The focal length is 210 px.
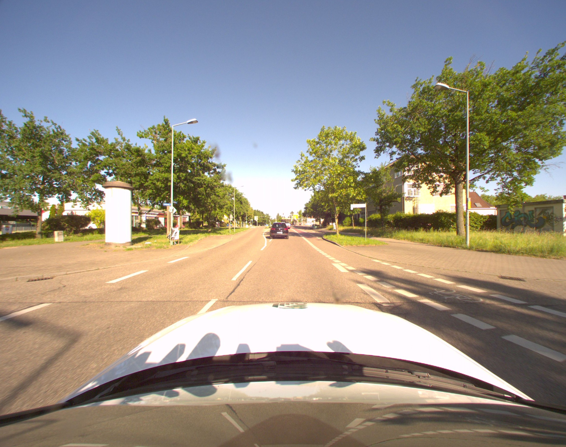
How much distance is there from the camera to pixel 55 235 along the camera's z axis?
60.6ft

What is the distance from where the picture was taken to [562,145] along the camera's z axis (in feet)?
45.4

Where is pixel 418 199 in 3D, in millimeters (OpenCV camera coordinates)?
(22389, -3827, 36058)

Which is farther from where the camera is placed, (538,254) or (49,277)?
(538,254)

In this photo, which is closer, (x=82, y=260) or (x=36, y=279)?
(x=36, y=279)

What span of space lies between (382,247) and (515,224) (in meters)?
15.6

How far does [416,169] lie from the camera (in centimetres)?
1836

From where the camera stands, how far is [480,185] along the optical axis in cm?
1503

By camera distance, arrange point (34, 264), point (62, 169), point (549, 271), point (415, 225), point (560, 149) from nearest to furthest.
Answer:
1. point (549, 271)
2. point (34, 264)
3. point (560, 149)
4. point (62, 169)
5. point (415, 225)

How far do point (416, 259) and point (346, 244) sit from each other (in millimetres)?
5982

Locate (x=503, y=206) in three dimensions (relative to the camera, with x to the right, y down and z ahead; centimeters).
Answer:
(2014, -142, 1974)

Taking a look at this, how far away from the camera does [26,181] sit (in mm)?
14699

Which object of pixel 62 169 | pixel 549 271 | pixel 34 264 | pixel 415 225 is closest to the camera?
pixel 549 271

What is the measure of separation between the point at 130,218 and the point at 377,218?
30.6m

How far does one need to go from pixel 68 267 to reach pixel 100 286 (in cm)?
406

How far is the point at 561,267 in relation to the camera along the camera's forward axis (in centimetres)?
693

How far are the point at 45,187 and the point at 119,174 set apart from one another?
20.1 ft

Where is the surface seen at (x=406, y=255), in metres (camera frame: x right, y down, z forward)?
(5.53, 1.53, 9.77)

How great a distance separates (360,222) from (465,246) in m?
40.9

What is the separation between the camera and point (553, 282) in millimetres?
5537

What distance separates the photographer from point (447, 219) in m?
20.4

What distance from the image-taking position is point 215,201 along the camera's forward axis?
102 ft

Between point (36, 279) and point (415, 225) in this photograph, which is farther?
point (415, 225)
